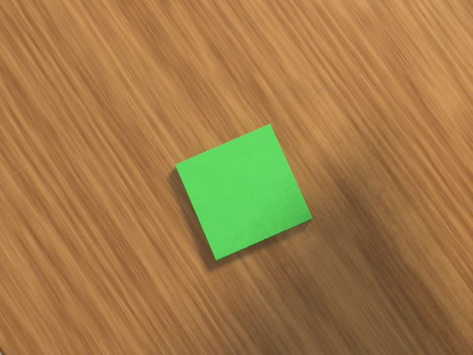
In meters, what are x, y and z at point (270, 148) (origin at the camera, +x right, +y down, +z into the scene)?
(0.020, -0.017, 0.468)

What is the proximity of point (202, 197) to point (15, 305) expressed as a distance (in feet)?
0.418

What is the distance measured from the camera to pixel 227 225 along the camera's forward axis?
462 millimetres

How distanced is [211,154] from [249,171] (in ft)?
0.081

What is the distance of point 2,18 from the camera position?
0.488 metres

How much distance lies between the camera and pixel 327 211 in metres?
0.467

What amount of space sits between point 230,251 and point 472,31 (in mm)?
199

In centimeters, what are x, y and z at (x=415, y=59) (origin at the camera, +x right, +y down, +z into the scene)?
(10.9, -7.2, 47.9)

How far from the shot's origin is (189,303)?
462 mm

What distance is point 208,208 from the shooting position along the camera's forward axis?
0.464 m

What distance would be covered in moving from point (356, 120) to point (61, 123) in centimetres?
17.8

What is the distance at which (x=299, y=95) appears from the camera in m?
0.477

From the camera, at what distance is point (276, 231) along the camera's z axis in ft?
1.513

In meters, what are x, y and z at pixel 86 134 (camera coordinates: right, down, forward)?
(-0.091, -0.026, 0.477)

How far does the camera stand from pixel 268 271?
0.463m

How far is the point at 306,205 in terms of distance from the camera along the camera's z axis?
46.3 cm

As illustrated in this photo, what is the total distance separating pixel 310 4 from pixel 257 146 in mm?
95

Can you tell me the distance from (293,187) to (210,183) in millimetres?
49
